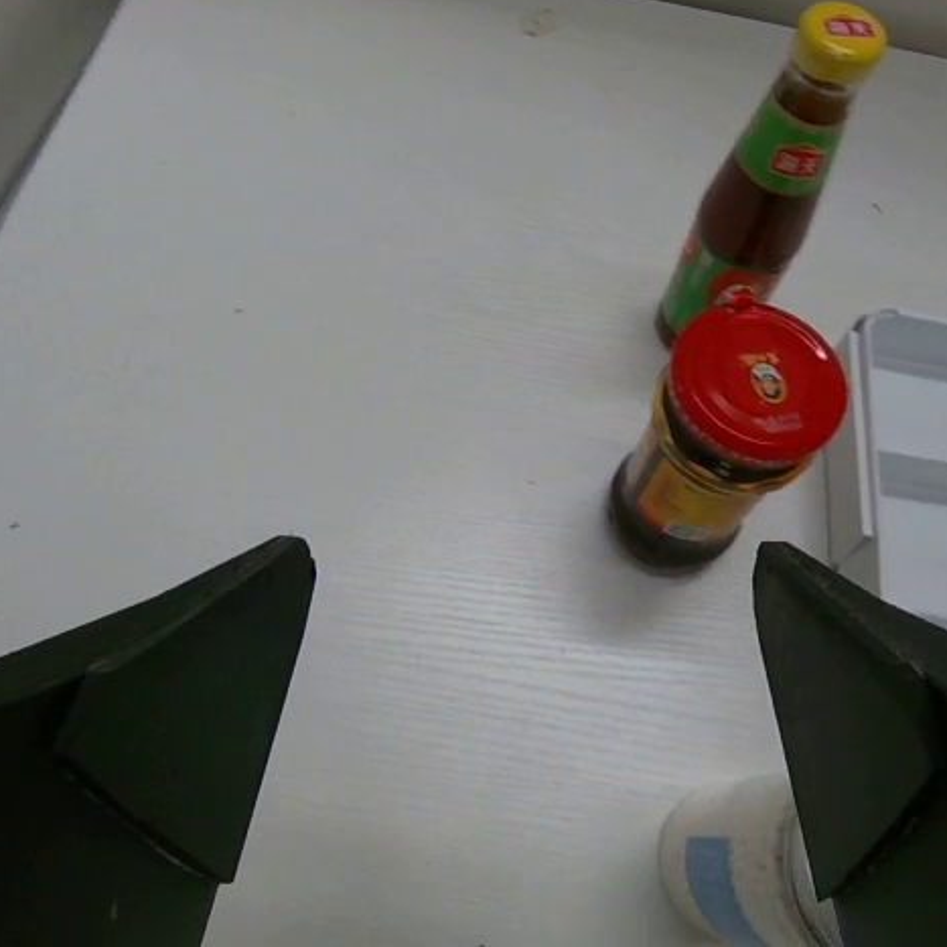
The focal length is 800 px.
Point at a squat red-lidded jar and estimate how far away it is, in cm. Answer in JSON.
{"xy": [749, 398], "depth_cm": 27.8}
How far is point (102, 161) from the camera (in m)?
0.45
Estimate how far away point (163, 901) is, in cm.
9.8
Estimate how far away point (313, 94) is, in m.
0.50
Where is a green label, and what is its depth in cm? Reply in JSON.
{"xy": [785, 155], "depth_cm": 32.2}
